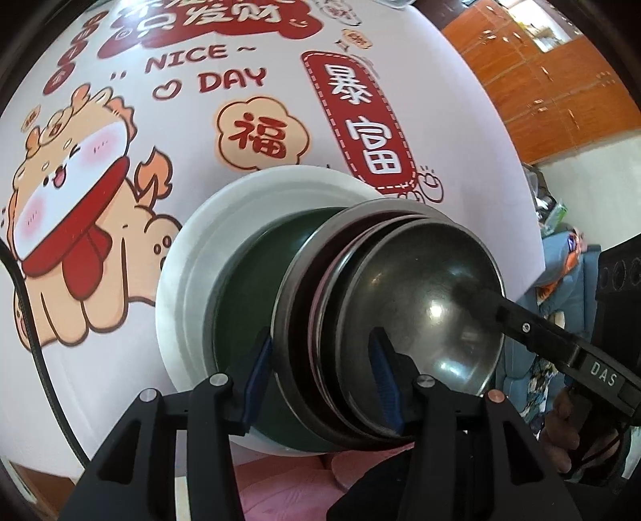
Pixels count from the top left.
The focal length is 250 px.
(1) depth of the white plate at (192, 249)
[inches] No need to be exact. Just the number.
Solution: 6
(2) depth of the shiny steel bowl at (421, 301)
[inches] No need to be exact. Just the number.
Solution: 5
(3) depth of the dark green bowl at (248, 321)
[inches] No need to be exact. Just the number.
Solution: 6
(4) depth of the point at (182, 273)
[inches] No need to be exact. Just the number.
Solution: 5
